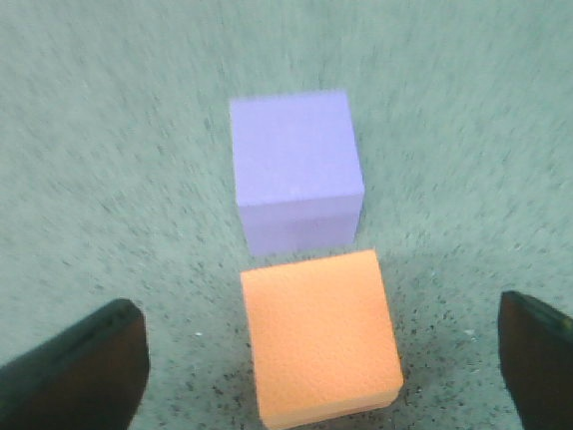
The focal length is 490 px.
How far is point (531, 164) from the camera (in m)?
0.292
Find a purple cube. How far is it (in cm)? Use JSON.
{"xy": [295, 165], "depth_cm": 21.7}
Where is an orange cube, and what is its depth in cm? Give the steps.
Position in the image: (320, 338)
Endpoints: (307, 261), (335, 417)
Size in pixels = √((335 - 307)² + (417 - 261)²) = 158 px
Physical size ≈ 5.8 cm
Depth = focal length · physical size / size in pixels = 490 · 5.8 / 158 = 18.0 cm
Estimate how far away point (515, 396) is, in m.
0.111
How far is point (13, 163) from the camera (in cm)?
28.1
